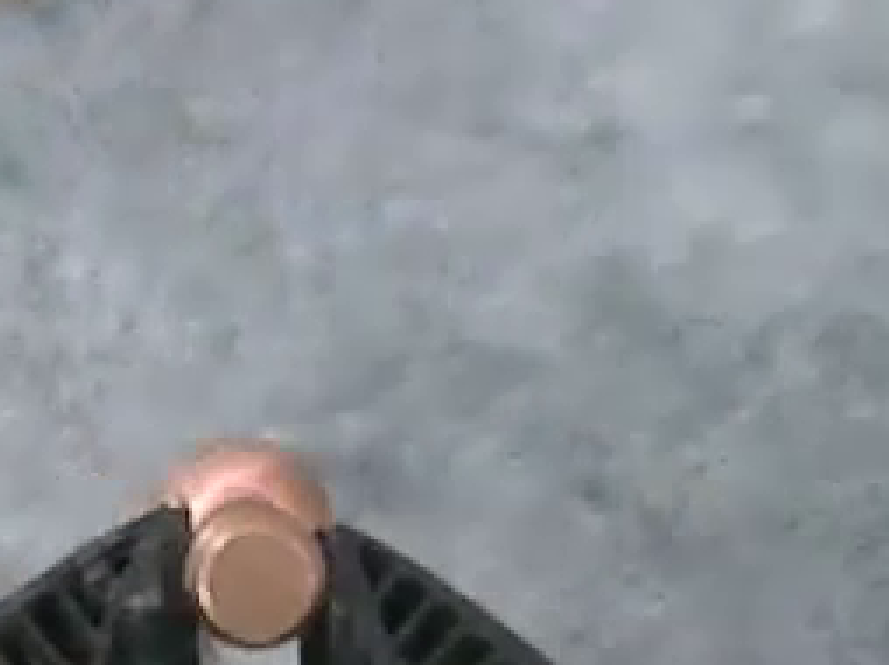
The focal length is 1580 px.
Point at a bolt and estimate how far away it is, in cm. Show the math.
Position in the image: (260, 565)
Opposite edges: (190, 544), (320, 544)
Size in pixels = 320 - 190 = 130 px
True size ≈ 1.0 cm
Distance = focal length · true size / size in pixels = 1580 · 1.0 / 130 = 12.2 cm
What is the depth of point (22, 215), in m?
0.21
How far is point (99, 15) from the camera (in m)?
0.22
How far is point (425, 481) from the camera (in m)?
0.21
